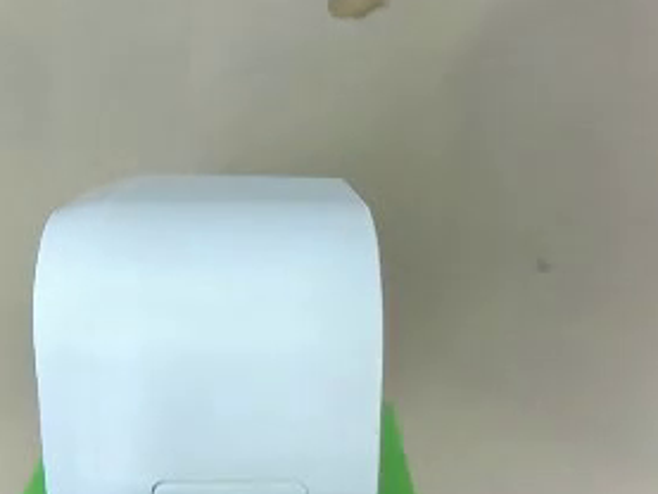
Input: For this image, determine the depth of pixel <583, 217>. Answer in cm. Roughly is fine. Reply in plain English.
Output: It's about 26 cm away.
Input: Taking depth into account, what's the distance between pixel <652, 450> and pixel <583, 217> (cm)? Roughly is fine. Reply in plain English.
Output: Around 9 cm, point to point.
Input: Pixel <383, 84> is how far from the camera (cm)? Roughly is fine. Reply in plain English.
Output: That's 25 cm.
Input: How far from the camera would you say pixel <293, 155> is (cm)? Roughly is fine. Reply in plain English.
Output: 26 cm.
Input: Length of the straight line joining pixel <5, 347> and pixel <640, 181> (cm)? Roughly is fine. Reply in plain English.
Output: Straight line: 21 cm.
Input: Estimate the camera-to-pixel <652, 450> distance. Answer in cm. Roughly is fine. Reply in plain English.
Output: Pixel <652, 450> sits about 28 cm away.
